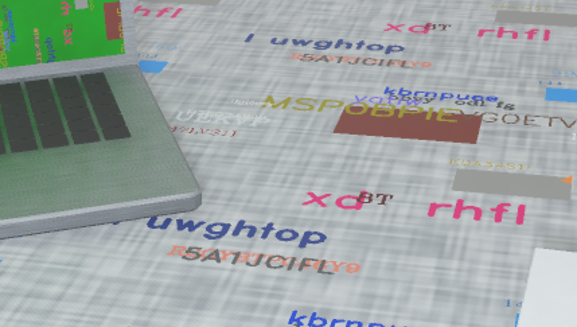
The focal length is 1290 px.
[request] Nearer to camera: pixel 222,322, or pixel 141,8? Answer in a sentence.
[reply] Pretty sure it's pixel 222,322.
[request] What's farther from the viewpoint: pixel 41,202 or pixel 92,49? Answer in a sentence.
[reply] Pixel 92,49 is deeper.
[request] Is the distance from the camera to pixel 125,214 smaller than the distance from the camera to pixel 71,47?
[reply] Yes
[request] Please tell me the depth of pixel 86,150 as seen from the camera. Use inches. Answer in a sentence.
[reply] The depth is 30.7 inches.
